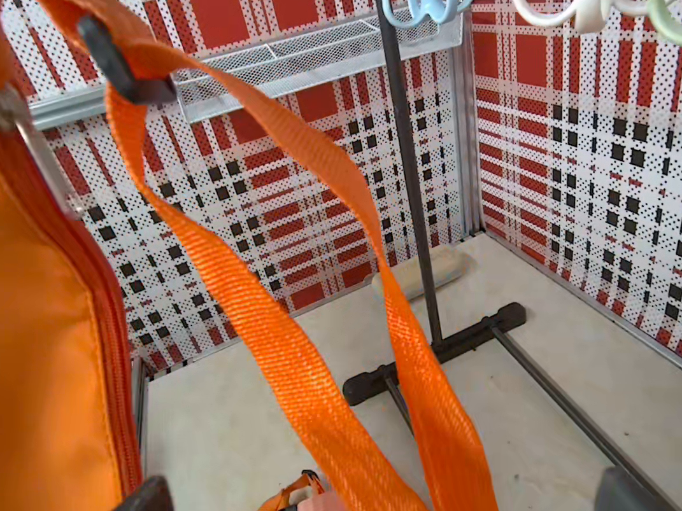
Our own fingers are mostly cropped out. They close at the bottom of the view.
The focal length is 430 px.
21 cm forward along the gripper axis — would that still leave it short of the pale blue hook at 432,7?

Yes.

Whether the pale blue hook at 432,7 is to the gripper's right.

Yes.

